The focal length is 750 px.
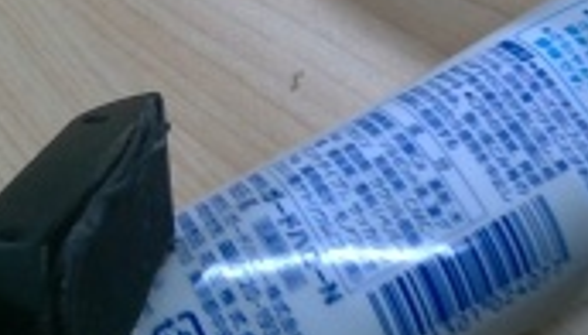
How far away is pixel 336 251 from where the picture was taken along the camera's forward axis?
0.117 metres

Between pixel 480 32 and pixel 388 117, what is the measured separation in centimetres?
4.1

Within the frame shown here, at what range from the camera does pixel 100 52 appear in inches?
6.42

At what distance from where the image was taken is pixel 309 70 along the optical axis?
0.512ft

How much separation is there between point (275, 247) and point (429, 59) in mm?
59

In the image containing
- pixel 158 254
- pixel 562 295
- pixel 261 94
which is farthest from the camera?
pixel 261 94

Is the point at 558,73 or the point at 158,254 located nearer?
the point at 158,254

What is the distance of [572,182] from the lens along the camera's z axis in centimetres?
11.8

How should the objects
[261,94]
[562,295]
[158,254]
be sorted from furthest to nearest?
[261,94] → [562,295] → [158,254]

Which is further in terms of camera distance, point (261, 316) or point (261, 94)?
point (261, 94)

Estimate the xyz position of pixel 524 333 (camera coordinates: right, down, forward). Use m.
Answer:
(0.041, 0.029, 0.133)

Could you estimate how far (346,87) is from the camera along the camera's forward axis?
154 mm

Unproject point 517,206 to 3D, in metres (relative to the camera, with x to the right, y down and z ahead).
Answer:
(0.036, 0.006, 0.117)

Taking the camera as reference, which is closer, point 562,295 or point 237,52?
point 562,295

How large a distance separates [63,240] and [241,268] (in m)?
0.045

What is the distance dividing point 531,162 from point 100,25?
0.323 ft

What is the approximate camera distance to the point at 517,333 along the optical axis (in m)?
0.127

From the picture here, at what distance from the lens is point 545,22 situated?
0.429 feet

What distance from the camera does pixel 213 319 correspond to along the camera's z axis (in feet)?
0.359

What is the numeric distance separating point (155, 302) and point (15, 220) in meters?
0.037

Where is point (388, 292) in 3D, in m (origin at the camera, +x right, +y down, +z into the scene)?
(0.015, 0.019, 0.116)

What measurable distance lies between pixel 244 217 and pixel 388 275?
0.024 metres

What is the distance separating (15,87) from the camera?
16.2 centimetres
